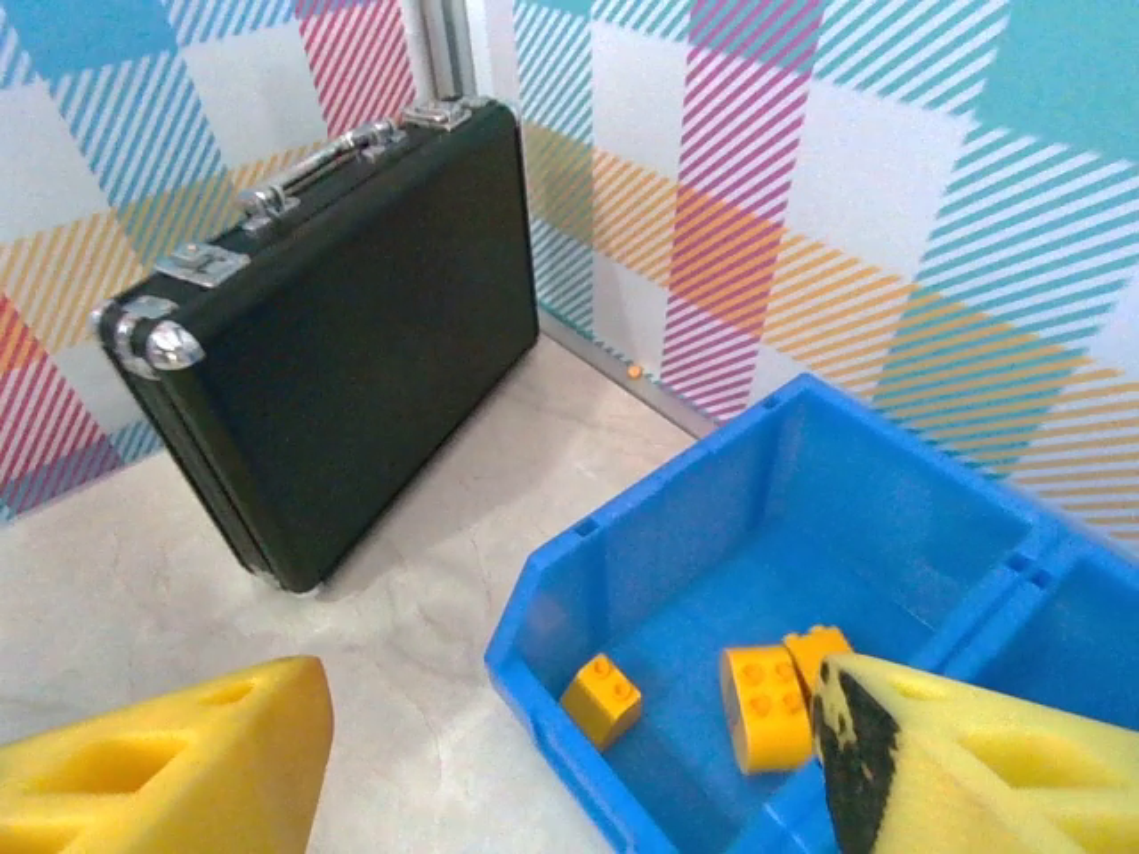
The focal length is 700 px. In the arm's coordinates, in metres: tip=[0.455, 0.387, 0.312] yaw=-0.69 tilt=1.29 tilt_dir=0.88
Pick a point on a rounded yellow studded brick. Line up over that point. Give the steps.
Rounded yellow studded brick: pixel (766, 707)
Spot straight below the gripper: below the picture
Error right in the picture ≈ 0.094 m
Error up in the picture ≈ 0.116 m
Picture right, in the arm's axes = (cos(yaw), sin(yaw)) = (cos(-0.69), sin(-0.69)) = (0.771, -0.637)
Picture up, in the arm's axes = (-sin(yaw), cos(yaw)) = (0.637, 0.771)
Move = error right × picture right + error up × picture up = 0.094 × (0.771, -0.637) + 0.116 × (0.637, 0.771) = (0.146, 0.030) m
Goal = tip + move = (0.455, 0.387) + (0.146, 0.030) = (0.601, 0.417) m
Distance to move = √(0.146² + 0.030²) = 0.149 m
Lined up already (within 0.02 m)? 0.149 ≥ 0.02, so no
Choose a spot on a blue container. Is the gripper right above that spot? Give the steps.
Blue container: pixel (805, 516)
Spot straight below the gripper: below the picture
Error right in the picture ≈ 0.149 m
Error up in the picture ≈ 0.247 m
Picture right, in the arm's axes = (cos(yaw), sin(yaw)) = (cos(-0.69), sin(-0.69)) = (0.771, -0.637)
Picture up, in the arm's axes = (-sin(yaw), cos(yaw)) = (0.637, 0.771)
Move = error right × picture right + error up × picture up = 0.149 × (0.771, -0.637) + 0.247 × (0.637, 0.771) = (0.272, 0.096) m
Goal = tip + move = (0.455, 0.387) + (0.272, 0.096) = (0.727, 0.483) m
Distance to move = √(0.272² + 0.096²) = 0.288 m
Lined up (within 0.02 m)? 0.288 ≥ 0.02, so no
